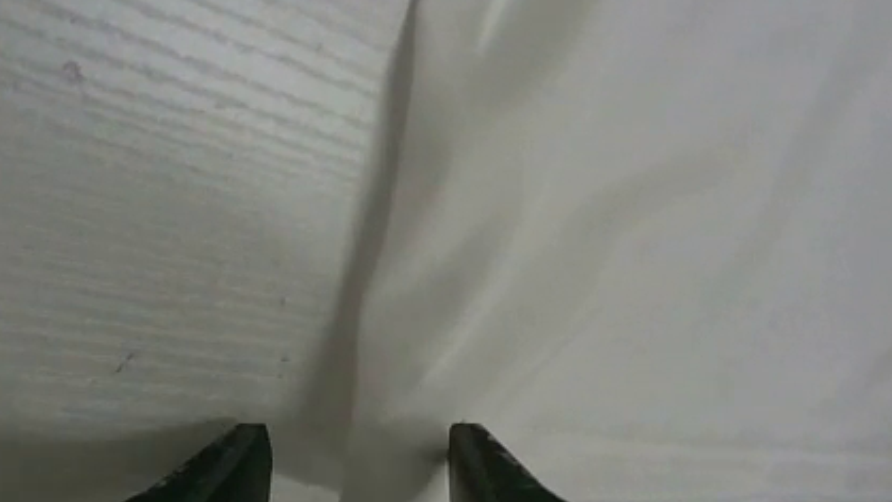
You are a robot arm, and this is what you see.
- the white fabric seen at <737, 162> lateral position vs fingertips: Right 10 cm
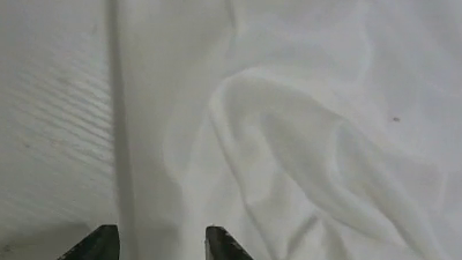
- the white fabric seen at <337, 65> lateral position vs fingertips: Right 8 cm
